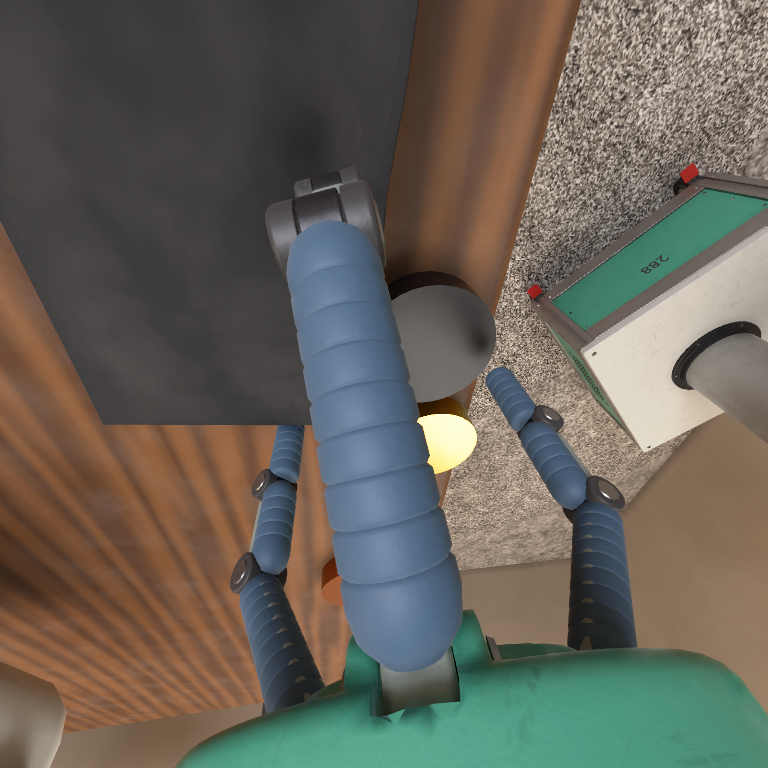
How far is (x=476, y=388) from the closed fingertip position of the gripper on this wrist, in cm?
110.7

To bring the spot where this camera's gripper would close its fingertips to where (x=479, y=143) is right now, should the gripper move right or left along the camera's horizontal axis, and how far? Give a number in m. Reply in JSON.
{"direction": "right", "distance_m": 0.046}

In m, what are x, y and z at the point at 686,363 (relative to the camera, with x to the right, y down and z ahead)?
(0.729, -0.049, 0.810)

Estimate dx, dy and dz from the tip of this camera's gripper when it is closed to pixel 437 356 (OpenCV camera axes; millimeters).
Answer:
(34, 1, 24)

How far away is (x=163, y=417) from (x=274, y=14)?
0.163 meters

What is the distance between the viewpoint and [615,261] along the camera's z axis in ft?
2.790

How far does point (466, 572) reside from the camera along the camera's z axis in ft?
7.273

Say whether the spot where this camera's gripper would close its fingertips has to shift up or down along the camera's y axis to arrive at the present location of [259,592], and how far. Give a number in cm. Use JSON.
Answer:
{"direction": "down", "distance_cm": 9.4}

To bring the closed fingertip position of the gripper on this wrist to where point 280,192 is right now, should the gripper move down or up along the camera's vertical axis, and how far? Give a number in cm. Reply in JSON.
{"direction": "up", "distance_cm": 5.1}

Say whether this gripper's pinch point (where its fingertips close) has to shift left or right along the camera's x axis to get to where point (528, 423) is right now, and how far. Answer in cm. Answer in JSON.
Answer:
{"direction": "right", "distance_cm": 7.1}

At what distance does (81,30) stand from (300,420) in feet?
0.498

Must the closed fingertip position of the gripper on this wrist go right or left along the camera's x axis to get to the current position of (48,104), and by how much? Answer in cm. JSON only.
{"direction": "left", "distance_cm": 9.4}

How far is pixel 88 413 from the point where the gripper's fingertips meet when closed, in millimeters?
198

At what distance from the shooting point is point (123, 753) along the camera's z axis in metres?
1.528

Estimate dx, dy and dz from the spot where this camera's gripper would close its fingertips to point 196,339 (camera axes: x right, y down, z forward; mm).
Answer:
(-79, -3, -29)

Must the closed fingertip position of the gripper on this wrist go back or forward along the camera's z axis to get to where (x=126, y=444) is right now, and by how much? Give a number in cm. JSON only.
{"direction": "forward", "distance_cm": 6.3}

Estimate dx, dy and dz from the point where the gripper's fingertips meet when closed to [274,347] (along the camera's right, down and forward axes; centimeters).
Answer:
(-4.8, 0.0, -2.1)

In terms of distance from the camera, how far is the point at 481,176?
0.161 metres

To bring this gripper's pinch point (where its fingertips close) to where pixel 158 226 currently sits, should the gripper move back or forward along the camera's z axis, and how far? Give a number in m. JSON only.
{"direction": "back", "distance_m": 0.057}

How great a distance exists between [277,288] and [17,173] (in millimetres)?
82
